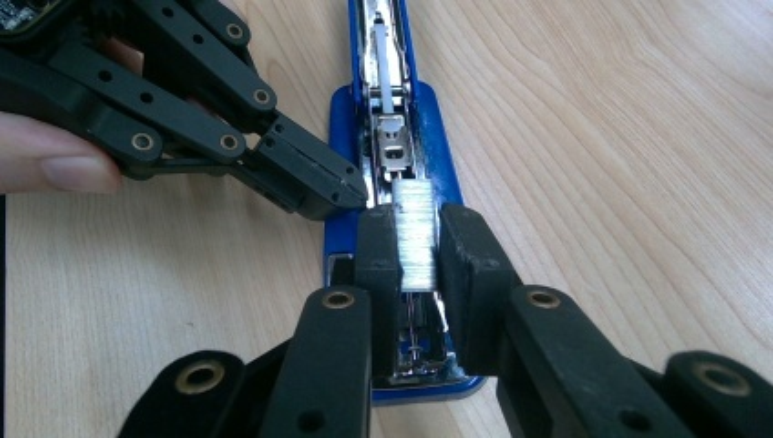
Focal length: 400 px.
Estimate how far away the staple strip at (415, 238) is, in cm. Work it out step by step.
Actual span ≈ 2.8 cm
Edges: (415, 179), (415, 291)
Span in pixels = 291 − 179 = 112 px
Distance = focal length × actual span / span in pixels = 400 × 2.8 / 112 = 10.0 cm
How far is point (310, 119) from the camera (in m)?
0.19
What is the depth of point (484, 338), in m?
0.07
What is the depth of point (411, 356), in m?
0.12
